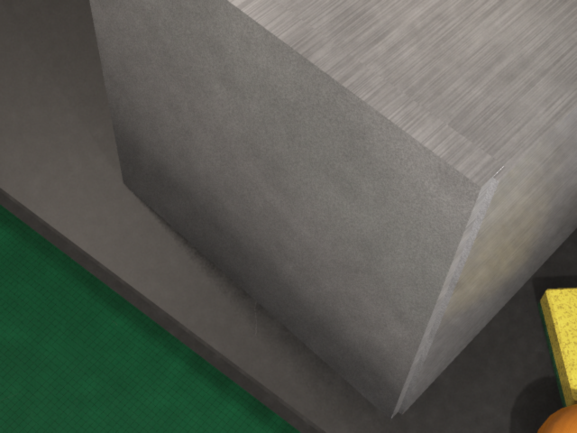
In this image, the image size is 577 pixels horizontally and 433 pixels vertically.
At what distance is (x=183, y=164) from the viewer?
0.623m

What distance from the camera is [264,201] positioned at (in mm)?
566

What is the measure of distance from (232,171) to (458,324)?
171 millimetres

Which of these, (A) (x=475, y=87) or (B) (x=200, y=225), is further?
(B) (x=200, y=225)

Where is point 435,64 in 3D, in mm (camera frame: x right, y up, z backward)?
(70, 72, -438)

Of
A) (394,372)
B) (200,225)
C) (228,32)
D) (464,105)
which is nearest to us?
(464,105)

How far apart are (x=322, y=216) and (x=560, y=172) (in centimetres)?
13.4

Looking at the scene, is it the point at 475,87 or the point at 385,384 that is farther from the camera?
the point at 385,384

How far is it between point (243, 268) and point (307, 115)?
219 mm

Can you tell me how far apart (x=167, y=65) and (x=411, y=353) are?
0.226 meters

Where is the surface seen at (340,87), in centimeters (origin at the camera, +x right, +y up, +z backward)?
(2.4, 6.0, -43.0)

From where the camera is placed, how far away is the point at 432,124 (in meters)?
0.417

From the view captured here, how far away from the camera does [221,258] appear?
2.236 ft

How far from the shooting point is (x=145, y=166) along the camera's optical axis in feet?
2.220

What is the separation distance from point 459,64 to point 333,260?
6.21 inches

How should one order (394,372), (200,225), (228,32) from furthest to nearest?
1. (200,225)
2. (394,372)
3. (228,32)

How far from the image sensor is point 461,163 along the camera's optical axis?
1.331 ft

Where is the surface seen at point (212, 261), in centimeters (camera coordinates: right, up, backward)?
(-5.8, -3.4, -69.9)

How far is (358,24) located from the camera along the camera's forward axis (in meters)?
0.449

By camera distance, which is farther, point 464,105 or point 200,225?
point 200,225

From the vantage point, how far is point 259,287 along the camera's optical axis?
66.2 centimetres

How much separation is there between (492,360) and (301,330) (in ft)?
0.464

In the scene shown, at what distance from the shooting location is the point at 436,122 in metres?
0.418
